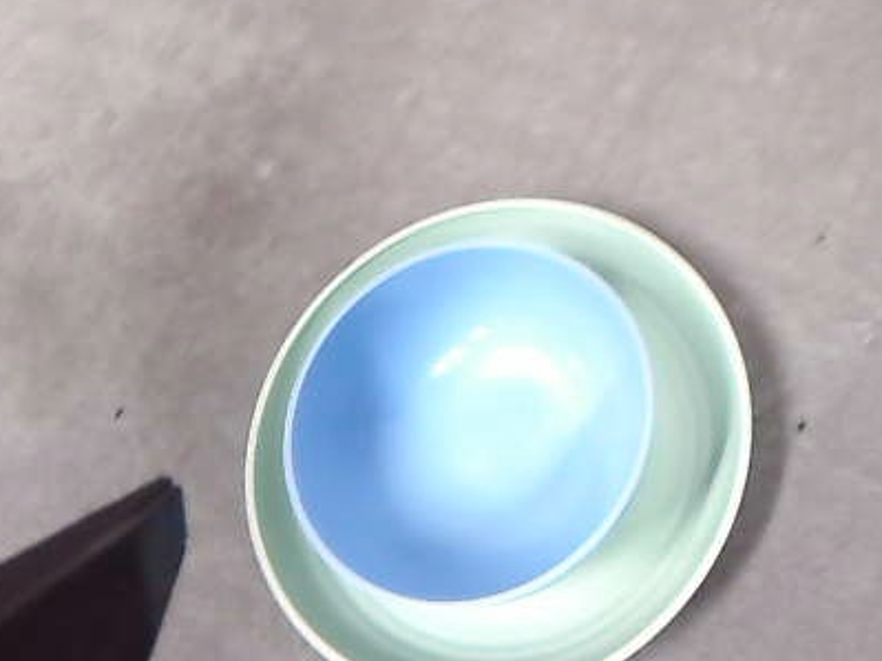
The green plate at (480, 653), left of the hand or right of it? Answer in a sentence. To line up with the green plate at (480, 653), the gripper must shift left.
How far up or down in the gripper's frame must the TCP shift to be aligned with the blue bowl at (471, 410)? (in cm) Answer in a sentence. The TCP, moving up or down in the gripper's frame to center on the blue bowl at (471, 410), needs to go 13.1 cm down.
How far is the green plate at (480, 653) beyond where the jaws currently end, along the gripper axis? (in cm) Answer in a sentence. To be level with the green plate at (480, 653), the gripper must still advance 18.9 cm.
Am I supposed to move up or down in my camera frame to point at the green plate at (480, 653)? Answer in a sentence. As shown by the wrist cam, the gripper reaches the green plate at (480, 653) in aim by moving down.
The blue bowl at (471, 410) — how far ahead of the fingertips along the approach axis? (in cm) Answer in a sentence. The axial distance from the jaws to the blue bowl at (471, 410) is 25.9 cm.
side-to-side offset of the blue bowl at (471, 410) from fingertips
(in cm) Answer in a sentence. Seen from the wrist camera, the blue bowl at (471, 410) is offset from the fingertips by 3.3 cm to the left.
